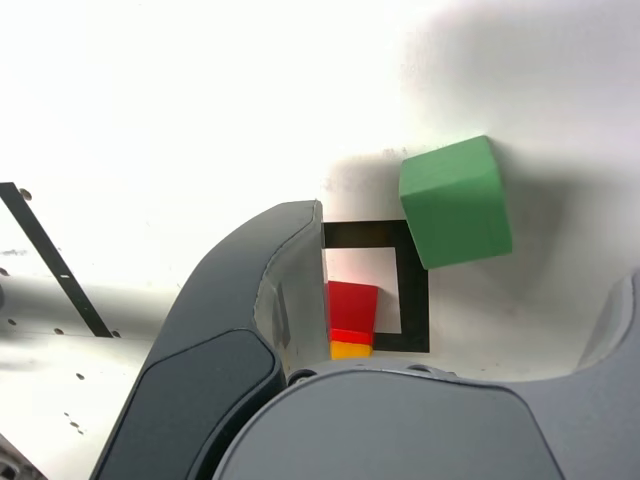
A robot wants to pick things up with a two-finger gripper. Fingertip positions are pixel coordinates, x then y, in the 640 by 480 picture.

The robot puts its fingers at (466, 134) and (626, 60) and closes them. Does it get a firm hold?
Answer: No

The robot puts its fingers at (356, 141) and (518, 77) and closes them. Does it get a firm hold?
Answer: No

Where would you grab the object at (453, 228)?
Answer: [[390, 208], [522, 173]]

